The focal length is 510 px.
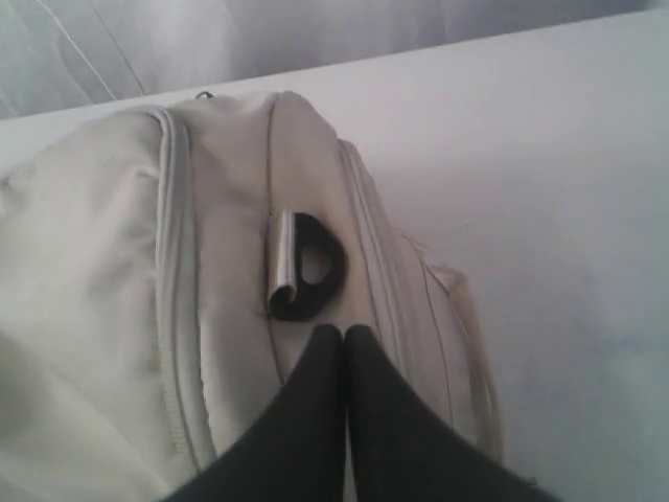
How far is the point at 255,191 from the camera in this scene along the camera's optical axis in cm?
22.0

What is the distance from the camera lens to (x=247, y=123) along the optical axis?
0.238m

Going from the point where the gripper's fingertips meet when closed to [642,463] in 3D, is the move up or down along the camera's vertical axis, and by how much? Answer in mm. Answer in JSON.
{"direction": "down", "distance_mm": 96}

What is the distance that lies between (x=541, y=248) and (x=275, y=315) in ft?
0.867

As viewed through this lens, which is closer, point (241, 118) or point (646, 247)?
point (241, 118)

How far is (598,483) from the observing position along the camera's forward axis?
28.7cm

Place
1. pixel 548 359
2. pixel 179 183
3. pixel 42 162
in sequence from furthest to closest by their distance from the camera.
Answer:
pixel 548 359
pixel 42 162
pixel 179 183

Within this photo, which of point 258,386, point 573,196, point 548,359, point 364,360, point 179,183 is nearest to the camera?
point 364,360

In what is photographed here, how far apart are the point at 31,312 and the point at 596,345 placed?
31.7 cm

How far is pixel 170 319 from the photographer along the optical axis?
0.559ft

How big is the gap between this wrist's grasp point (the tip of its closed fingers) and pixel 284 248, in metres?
0.082

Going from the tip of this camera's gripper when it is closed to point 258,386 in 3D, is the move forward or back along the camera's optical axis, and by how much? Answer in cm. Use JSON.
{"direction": "forward", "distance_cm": 5.1}

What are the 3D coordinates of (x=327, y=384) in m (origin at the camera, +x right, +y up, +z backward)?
(-0.001, -0.027, -0.090)

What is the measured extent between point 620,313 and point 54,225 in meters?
0.336

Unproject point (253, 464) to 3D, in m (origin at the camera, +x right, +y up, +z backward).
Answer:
(-0.010, -0.031, -0.067)

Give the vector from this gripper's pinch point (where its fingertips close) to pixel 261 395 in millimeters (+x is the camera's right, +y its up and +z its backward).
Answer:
(-25, -21, -50)

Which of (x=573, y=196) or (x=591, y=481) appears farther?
(x=573, y=196)

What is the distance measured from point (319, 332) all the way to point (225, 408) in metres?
0.067

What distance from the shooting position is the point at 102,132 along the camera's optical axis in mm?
241

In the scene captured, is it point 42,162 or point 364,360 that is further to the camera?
point 42,162

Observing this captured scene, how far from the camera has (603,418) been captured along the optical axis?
12.04 inches

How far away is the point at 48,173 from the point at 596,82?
456 millimetres

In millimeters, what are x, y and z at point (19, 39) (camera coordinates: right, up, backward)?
(-410, 249, -679)

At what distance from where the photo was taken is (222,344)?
169 millimetres

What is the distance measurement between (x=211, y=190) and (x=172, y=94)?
45.8 centimetres

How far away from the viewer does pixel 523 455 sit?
0.303 meters

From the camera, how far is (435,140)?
47.7 cm
